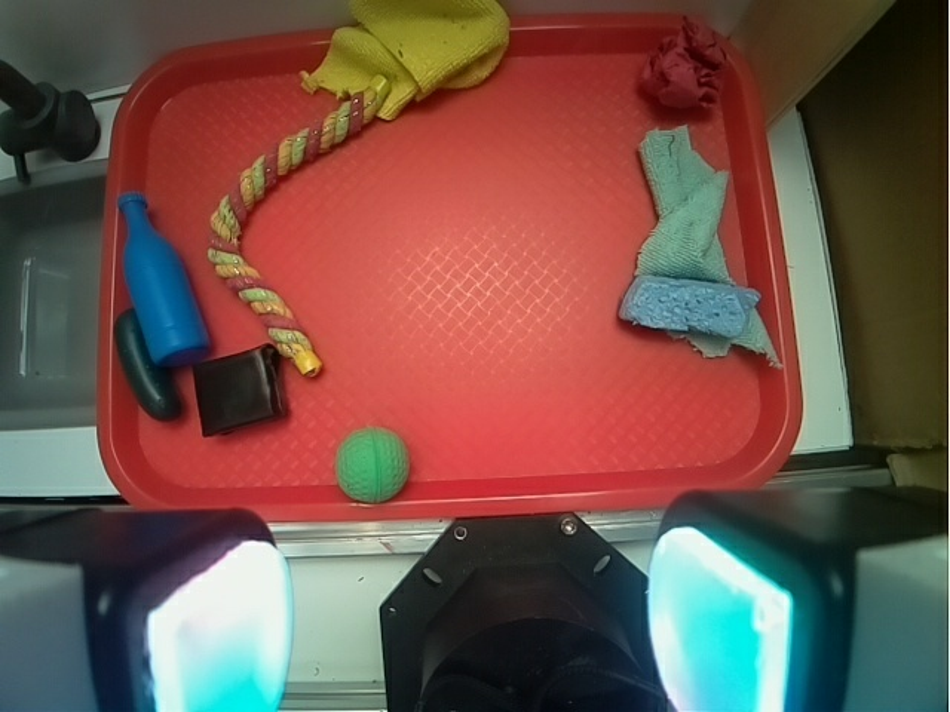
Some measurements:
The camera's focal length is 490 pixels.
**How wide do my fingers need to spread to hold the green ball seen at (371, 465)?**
Edge to edge, the green ball seen at (371, 465) spans 1.6in.

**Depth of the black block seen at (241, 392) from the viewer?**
In this image, the depth of the black block seen at (241, 392) is roughly 11.6in.

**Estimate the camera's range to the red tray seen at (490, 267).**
In this image, the depth of the red tray seen at (490, 267) is roughly 12.4in.

